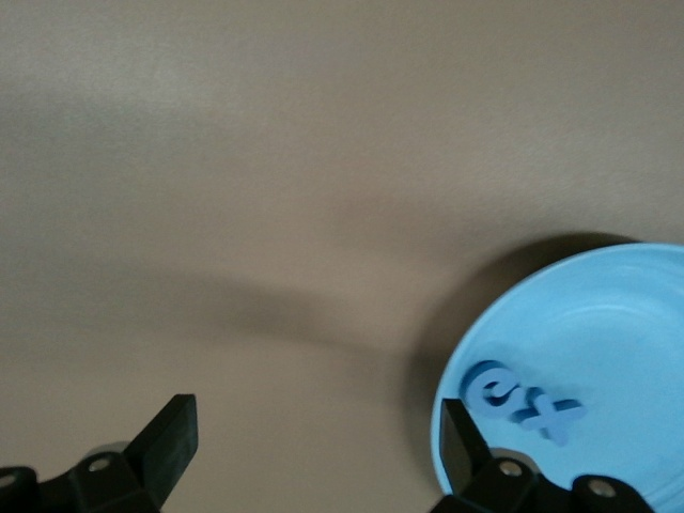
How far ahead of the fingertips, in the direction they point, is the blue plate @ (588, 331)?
6.9 centimeters

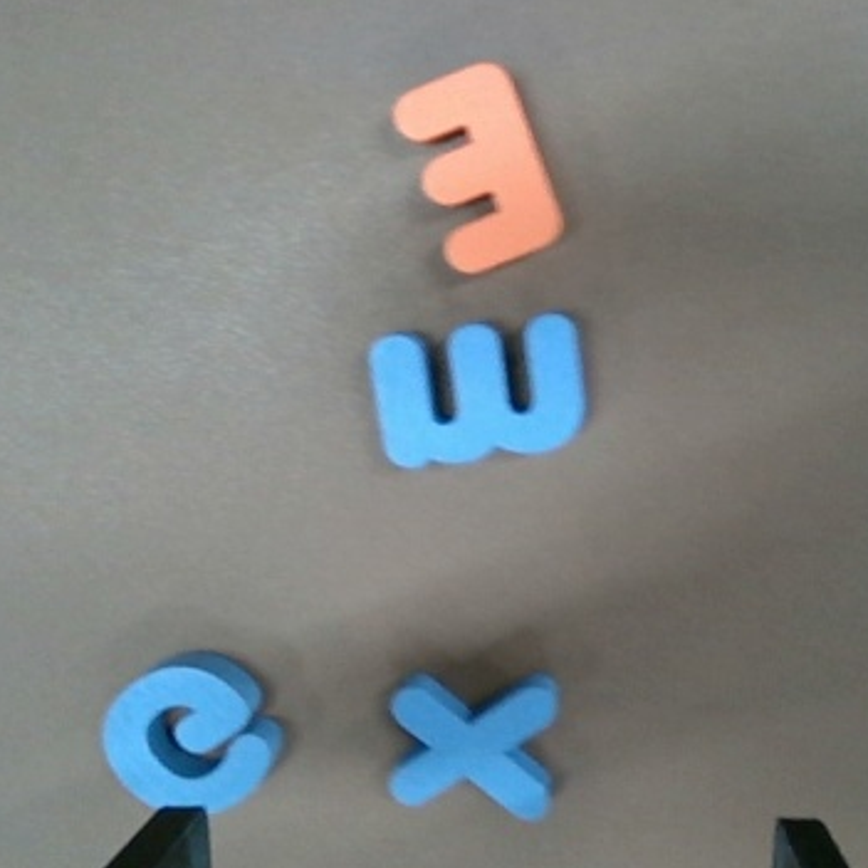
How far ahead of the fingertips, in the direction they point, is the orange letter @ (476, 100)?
0.7 centimeters

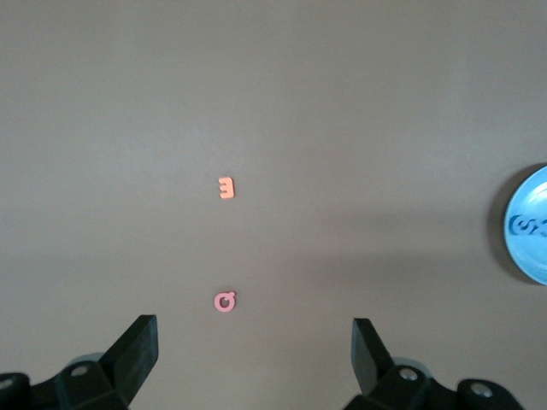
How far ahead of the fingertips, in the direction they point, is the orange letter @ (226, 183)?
36.9 centimeters

